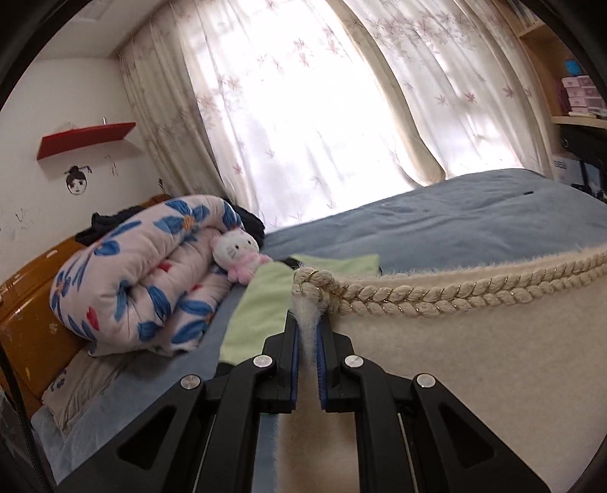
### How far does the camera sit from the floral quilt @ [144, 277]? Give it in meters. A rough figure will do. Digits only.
0.49

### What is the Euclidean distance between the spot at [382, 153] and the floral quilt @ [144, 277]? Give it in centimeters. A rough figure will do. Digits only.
104

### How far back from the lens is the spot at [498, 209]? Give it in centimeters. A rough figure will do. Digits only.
49

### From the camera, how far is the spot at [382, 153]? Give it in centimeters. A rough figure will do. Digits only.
96

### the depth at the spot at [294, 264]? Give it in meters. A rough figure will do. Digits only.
0.49

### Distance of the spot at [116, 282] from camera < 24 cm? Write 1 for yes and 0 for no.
0

